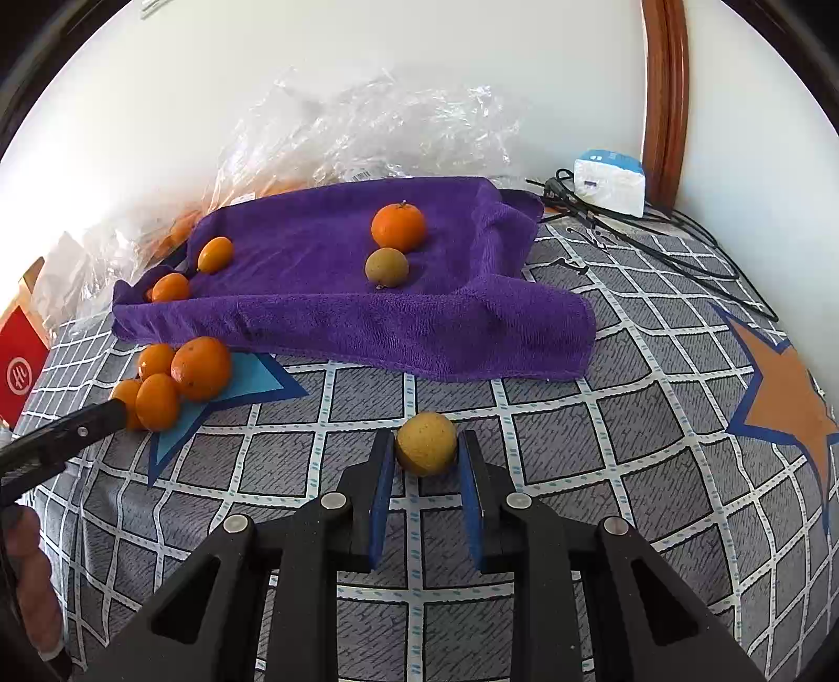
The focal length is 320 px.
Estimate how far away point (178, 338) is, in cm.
18.8
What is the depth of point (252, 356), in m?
0.183
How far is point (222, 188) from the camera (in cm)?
35.0
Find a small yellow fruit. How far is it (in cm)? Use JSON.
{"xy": [426, 444], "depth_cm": 10.8}
